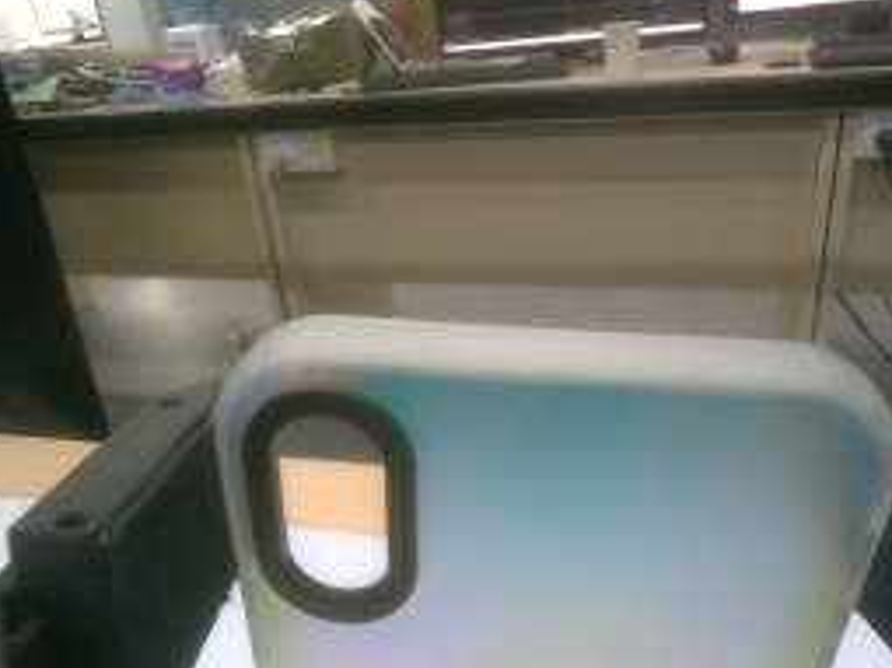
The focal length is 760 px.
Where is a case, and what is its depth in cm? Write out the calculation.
Position in the image: (561, 561)
Endpoints: (236, 550), (872, 550)
Size in the image = 872 - 236 = 636 px
Actual size ≈ 6.6 cm
Distance = focal length * actual size / size in the image = 760 * 6.6 / 636 = 7.9 cm
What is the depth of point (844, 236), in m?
1.47
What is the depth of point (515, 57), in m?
1.76
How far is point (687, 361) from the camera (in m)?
0.07
